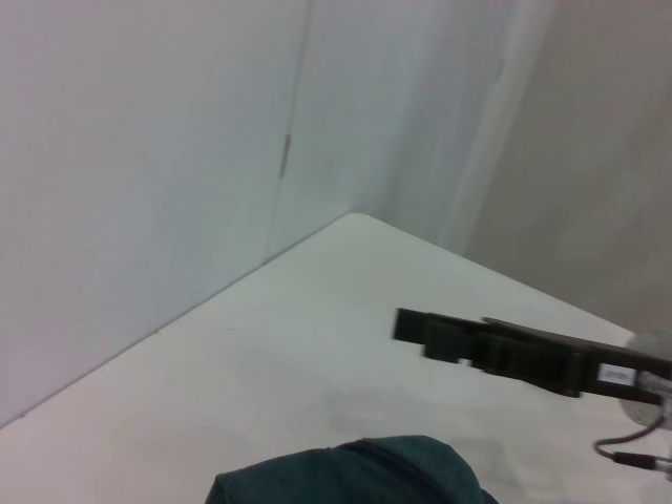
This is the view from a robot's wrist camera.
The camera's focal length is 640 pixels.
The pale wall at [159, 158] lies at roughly 0.443 meters from the camera.
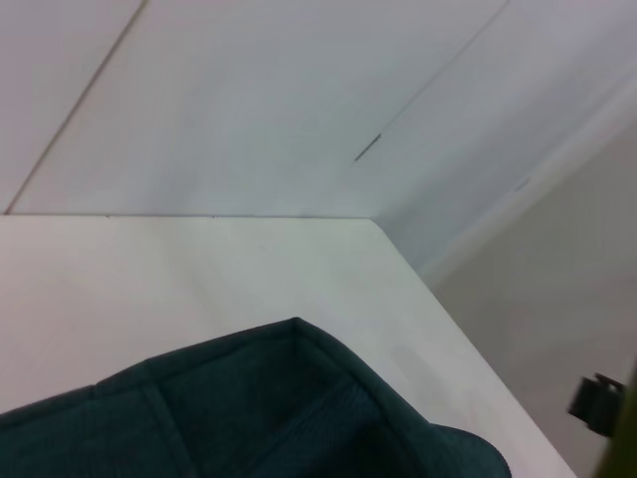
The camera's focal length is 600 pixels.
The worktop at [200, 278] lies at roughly 0.539 meters from the camera.
